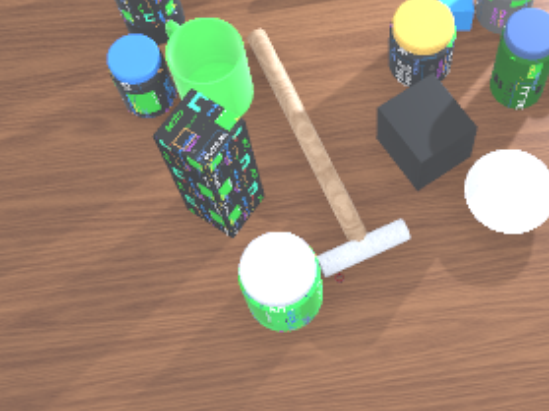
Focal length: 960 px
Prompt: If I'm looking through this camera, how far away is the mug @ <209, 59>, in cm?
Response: 123.5

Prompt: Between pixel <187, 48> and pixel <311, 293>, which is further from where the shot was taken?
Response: pixel <187, 48>

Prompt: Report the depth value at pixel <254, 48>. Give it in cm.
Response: 122.7

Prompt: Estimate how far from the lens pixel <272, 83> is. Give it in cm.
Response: 120.6

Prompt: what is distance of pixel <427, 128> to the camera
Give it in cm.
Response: 109.5

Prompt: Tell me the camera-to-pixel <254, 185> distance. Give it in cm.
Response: 111.9

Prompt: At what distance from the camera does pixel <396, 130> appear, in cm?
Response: 109.7

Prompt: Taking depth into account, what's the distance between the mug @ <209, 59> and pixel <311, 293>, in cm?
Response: 36.8

